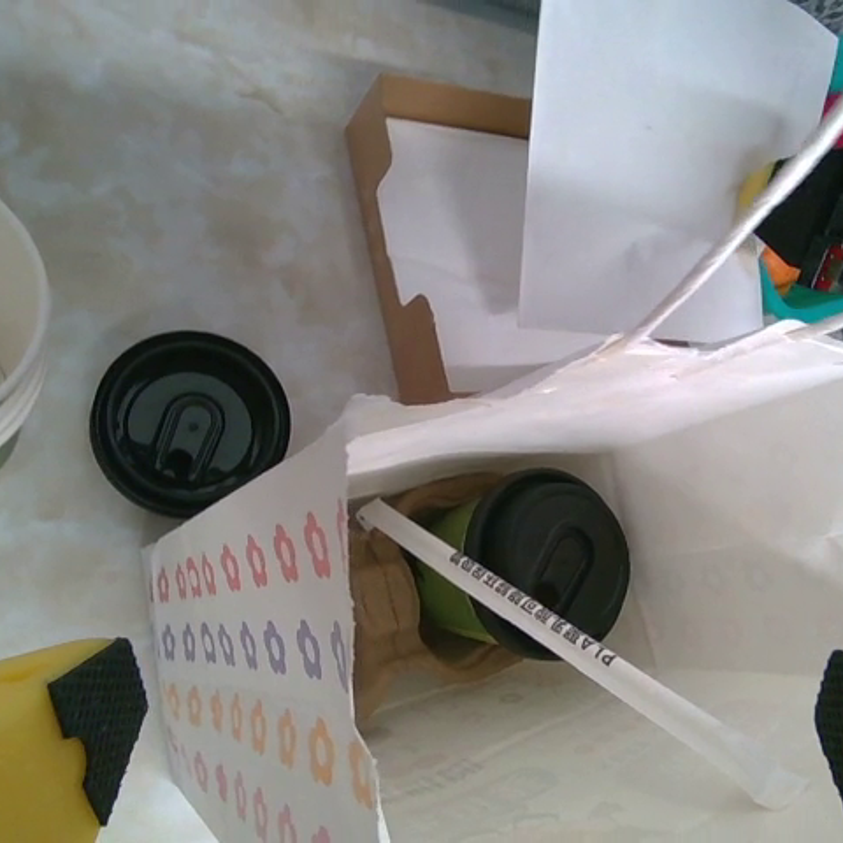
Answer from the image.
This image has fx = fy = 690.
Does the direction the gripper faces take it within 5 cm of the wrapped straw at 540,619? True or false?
False
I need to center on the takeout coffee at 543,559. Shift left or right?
It's right for the takeout coffee at 543,559.
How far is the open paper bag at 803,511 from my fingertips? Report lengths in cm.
Around 22.0 cm to the open paper bag at 803,511.
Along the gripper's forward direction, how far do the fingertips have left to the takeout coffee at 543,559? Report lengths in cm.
Roughly 18.2 cm.
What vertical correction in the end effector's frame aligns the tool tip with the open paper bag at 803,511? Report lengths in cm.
The up/down offset of the open paper bag at 803,511 from the tool axis, in the gripper's own frame, is 7.7 cm down.
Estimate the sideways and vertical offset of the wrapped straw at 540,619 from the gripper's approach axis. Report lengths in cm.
The in-plane displacement from the gripper axis to the wrapped straw at 540,619 amounts to 2.2 cm right and 10.5 cm down.
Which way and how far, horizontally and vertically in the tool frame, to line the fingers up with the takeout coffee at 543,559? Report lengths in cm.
The alignment correction needed for the takeout coffee at 543,559 in the gripper frame is 2.8 cm right and 11.6 cm down.
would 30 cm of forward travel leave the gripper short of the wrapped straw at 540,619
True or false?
False
